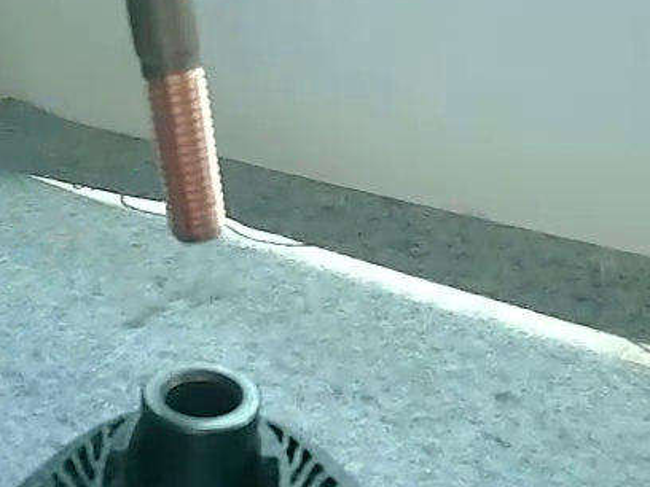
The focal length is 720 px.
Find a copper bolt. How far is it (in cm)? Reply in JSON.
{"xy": [179, 96], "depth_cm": 10.3}
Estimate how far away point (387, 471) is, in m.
0.292
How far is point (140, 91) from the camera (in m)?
0.639
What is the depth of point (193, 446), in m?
0.108
